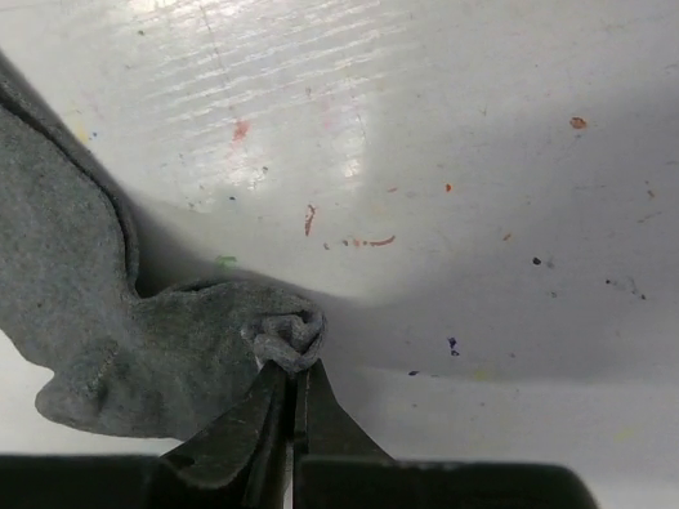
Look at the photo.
Input: How far should I advance the hand so its fingertips are level with the dark grey mid-length fabric sock in centimeters? Digits only.
Output: 4.0
Input: need to line the fingers up with the dark grey mid-length fabric sock, which way, left or right?
Output: left
